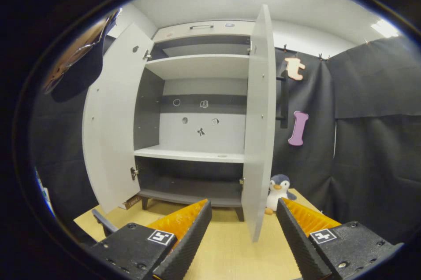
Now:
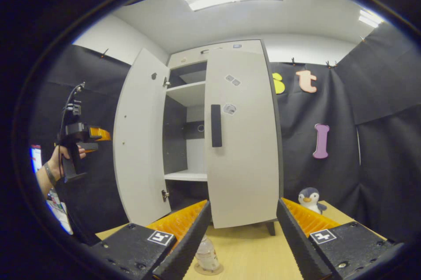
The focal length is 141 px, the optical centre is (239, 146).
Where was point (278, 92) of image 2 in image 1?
hidden
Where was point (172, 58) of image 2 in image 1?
[159, 32]
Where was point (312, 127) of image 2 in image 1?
[291, 113]
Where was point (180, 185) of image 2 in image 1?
[150, 162]
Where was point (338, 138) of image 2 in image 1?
[316, 128]
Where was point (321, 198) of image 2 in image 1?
[291, 186]
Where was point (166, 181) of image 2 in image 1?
[136, 158]
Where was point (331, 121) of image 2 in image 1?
[311, 111]
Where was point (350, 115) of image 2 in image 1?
[332, 108]
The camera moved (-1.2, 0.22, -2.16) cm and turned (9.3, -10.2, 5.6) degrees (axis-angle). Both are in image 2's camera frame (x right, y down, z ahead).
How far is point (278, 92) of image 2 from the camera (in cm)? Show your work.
Same point in image 1: hidden, so can't triangulate
Estimated depth ≈ 103.5 cm
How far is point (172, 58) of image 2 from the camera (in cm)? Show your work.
Same point in image 1: (159, 32)
Lens distortion: too large to triangulate
Estimated depth ≈ 54.6 cm
